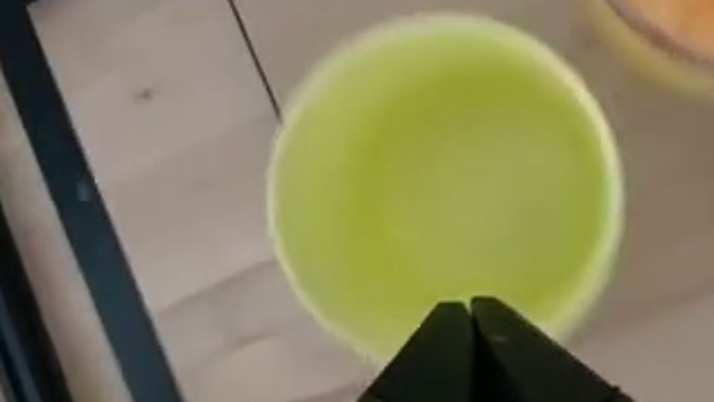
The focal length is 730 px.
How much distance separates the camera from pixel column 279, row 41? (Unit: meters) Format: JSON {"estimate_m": 0.285}
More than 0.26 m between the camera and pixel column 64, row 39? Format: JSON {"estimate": true}
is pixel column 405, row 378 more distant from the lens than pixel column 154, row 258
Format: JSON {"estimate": false}
